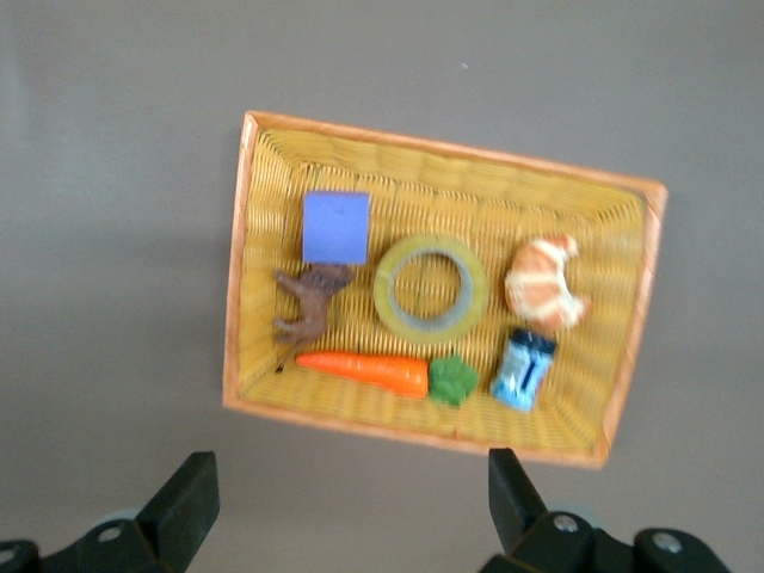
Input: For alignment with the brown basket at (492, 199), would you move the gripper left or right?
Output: right
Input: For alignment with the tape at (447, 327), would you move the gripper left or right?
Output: right
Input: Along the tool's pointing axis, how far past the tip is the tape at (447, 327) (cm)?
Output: 31.1 centimeters
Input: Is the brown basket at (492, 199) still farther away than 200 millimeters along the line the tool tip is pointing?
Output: yes
